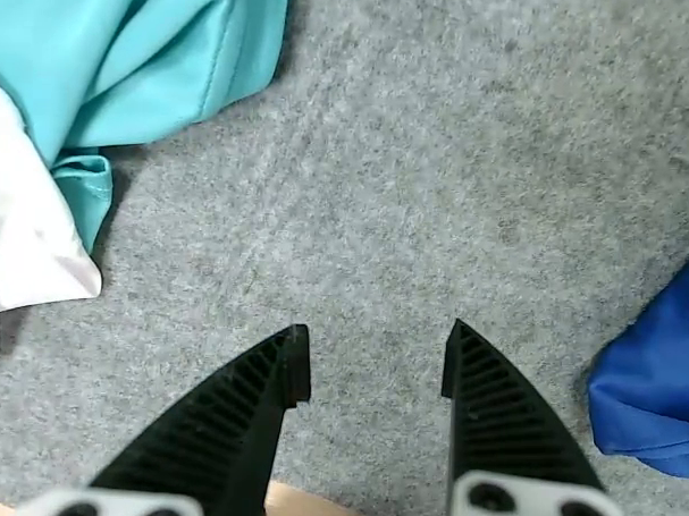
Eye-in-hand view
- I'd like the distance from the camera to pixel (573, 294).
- 23.3 cm
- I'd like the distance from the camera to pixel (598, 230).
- 22.1 cm
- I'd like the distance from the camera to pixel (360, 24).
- 18.6 cm
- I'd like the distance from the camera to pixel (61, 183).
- 19.3 cm
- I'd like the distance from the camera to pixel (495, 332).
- 24.0 cm
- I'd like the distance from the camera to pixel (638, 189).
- 21.4 cm
